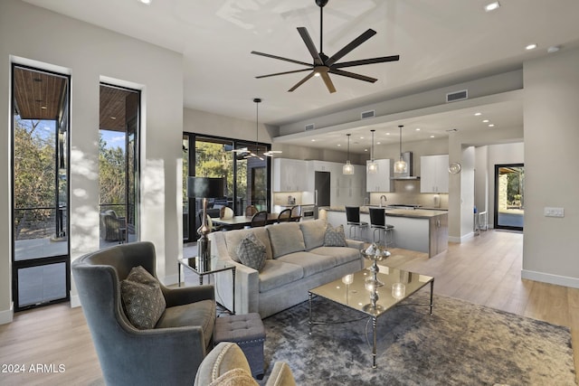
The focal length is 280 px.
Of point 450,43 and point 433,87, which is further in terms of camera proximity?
point 433,87

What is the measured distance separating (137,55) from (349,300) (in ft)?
13.4

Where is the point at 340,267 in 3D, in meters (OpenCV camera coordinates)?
(0.72, 1.04, 3.95)

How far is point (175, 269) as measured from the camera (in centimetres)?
418

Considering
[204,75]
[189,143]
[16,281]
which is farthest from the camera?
[189,143]

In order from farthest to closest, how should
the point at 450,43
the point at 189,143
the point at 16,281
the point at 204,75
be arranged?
the point at 189,143, the point at 204,75, the point at 450,43, the point at 16,281

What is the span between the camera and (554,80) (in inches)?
163

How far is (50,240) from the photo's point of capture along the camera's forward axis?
11.3 feet

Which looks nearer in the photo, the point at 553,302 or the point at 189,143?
the point at 553,302

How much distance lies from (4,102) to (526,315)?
607cm

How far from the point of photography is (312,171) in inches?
375

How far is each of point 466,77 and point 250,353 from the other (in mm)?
5657

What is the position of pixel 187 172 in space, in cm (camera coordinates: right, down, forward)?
(-258, -53, 715)

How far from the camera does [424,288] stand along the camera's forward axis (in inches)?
154

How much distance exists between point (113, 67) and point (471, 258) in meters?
6.96

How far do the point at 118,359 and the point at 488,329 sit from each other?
322 cm

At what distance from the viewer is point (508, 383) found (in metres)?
2.05

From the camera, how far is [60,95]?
3.56m

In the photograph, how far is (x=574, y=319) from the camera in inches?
120

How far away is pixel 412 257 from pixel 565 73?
373 centimetres

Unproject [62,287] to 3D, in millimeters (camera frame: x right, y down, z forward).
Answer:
(-2846, 1181, 3541)

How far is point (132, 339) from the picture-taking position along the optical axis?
1.63 meters

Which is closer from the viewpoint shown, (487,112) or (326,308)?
(326,308)
